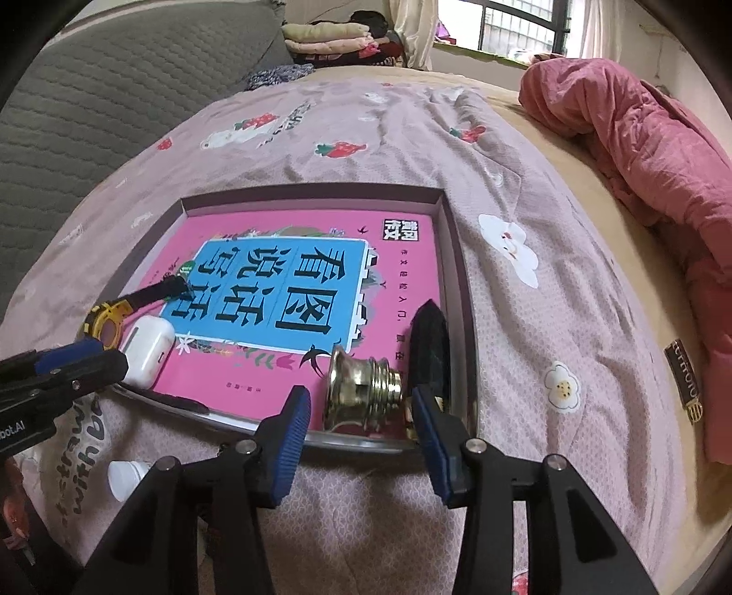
depth reading for the spot at pixel (451, 182): 291 mm
camera depth of the spot at pixel (269, 306): 195 mm
the spot at pixel (551, 462) range from camera: 63 mm
